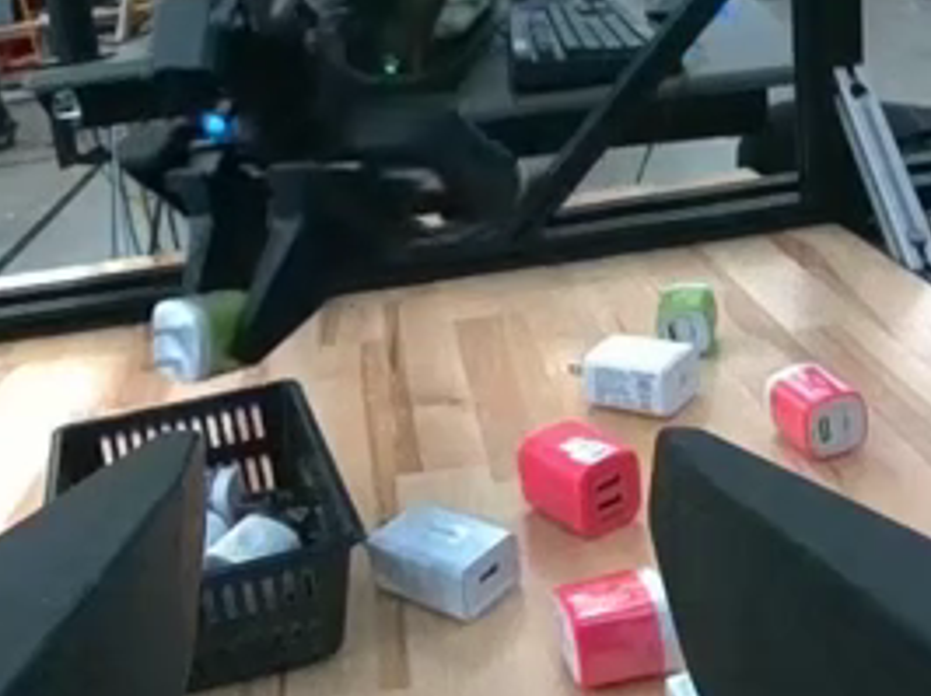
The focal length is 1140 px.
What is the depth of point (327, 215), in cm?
43.8
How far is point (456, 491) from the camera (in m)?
0.505
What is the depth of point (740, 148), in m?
0.814
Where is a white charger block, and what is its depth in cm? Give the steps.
Pixel: (442, 554)
Edge pixels: (428, 605), (458, 515)
Size in pixels = √((458 - 428)² + (605 - 515)²) = 95 px
True size ≈ 3.6 cm
Distance = focal length · true size / size in pixels = 1140 · 3.6 / 95 = 43.2 cm
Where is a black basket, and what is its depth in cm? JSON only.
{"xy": [271, 606], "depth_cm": 39.2}
